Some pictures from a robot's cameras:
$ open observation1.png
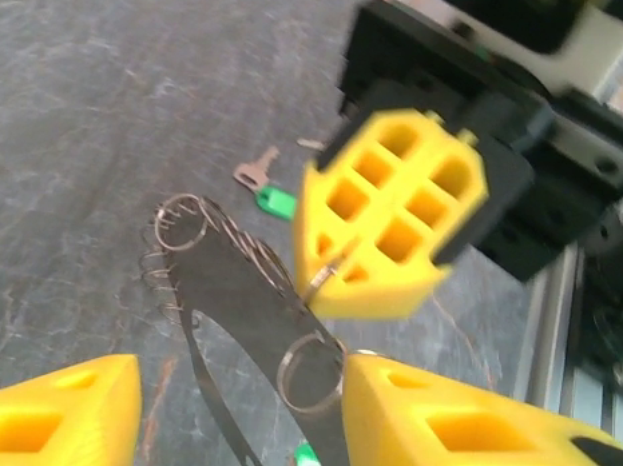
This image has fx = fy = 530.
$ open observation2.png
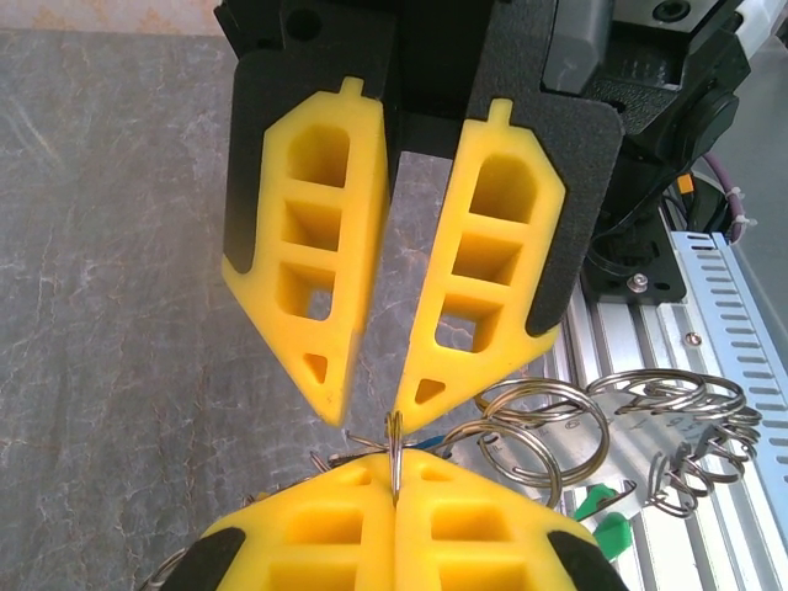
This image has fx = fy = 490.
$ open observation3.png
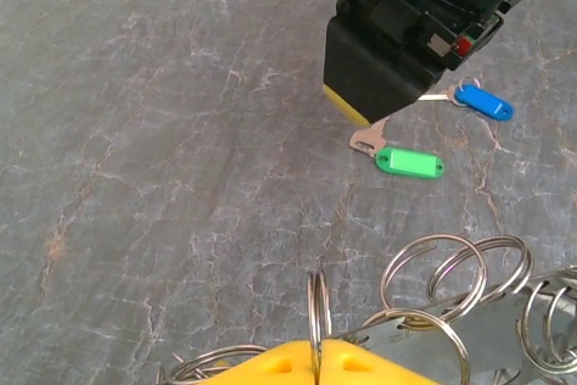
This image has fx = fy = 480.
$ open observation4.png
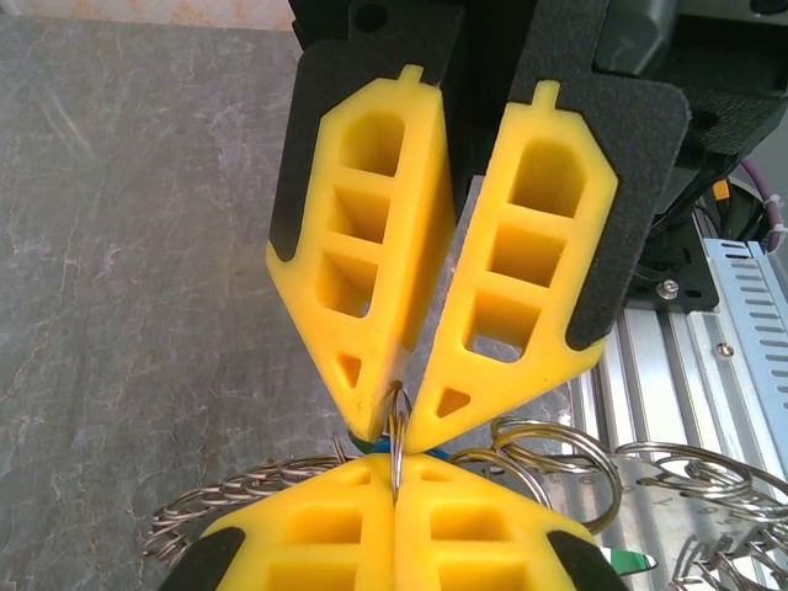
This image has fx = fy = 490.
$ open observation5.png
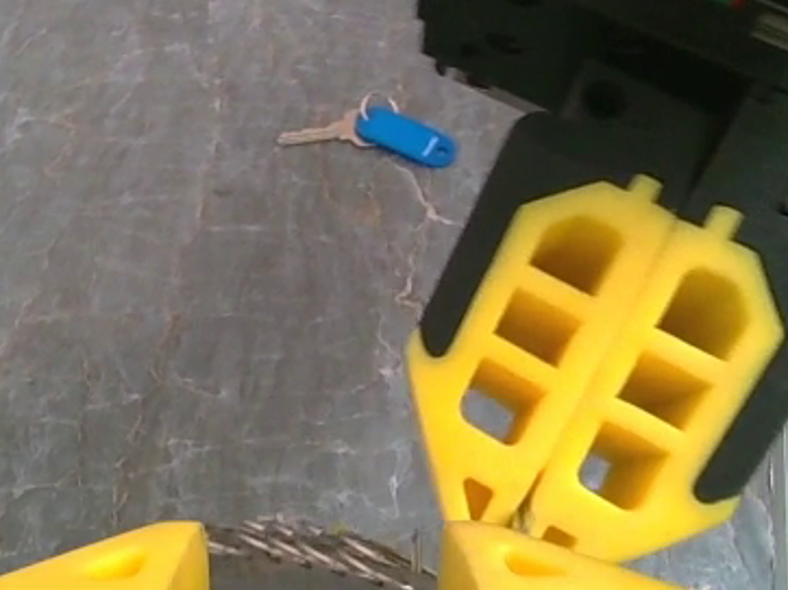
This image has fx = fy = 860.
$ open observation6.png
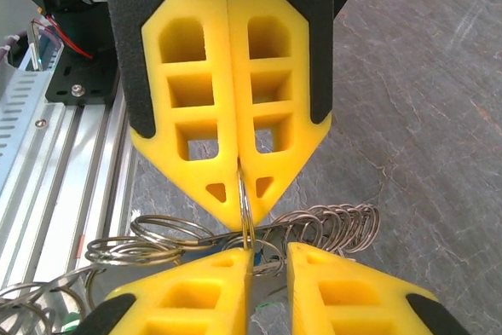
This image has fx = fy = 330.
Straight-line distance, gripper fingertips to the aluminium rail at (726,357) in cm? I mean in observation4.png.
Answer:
30.3 centimeters
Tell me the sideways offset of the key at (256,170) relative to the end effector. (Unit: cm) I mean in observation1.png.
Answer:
right 1.1 centimeters
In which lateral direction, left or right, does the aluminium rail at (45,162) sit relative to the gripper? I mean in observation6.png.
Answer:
left
